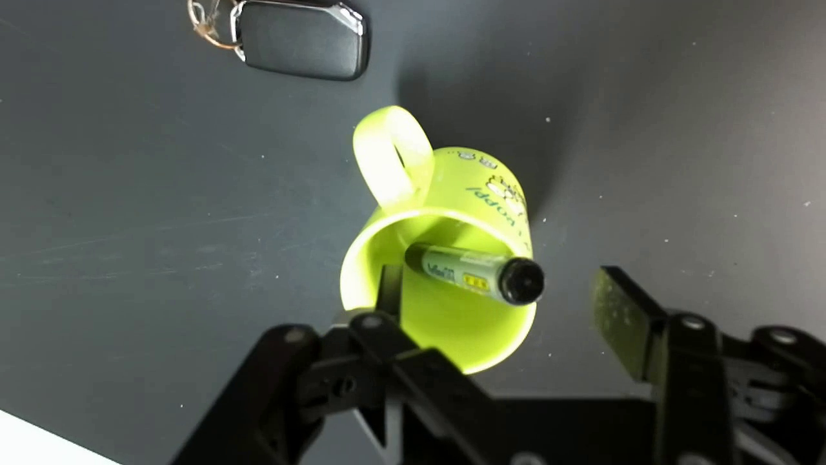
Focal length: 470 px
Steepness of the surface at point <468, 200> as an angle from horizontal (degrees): 87
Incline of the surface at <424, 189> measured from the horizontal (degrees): 85
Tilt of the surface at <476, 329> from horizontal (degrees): 84
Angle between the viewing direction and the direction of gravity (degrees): 28
